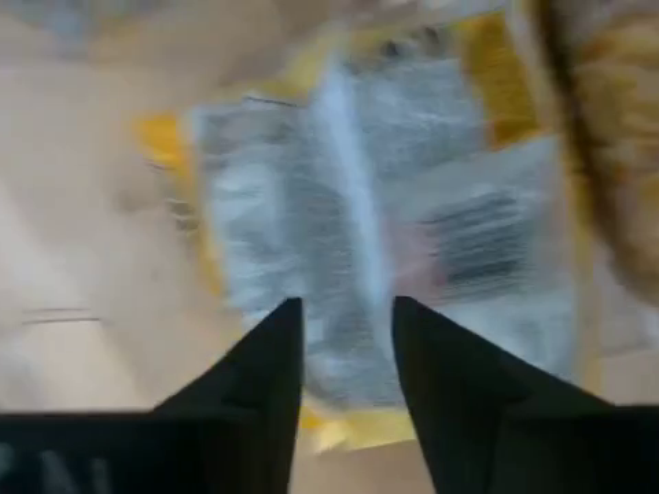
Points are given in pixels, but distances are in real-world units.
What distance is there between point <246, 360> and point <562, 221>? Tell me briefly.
Point <246, 360> and point <562, 221> sit about 7.7 centimeters from each other.

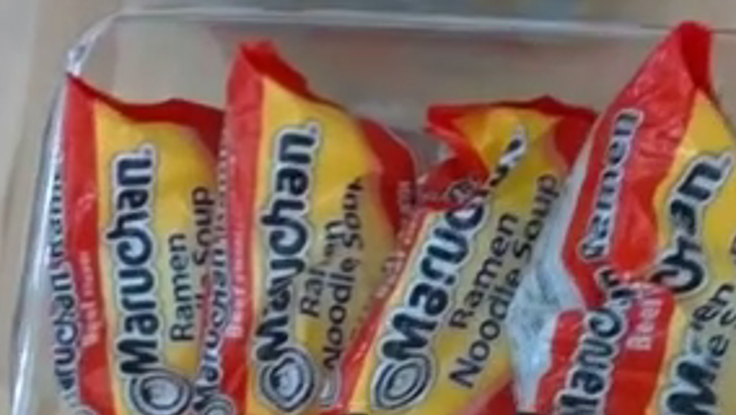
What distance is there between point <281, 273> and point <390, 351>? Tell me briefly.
Point <281, 273> and point <390, 351> sit about 4.2 centimeters from each other.

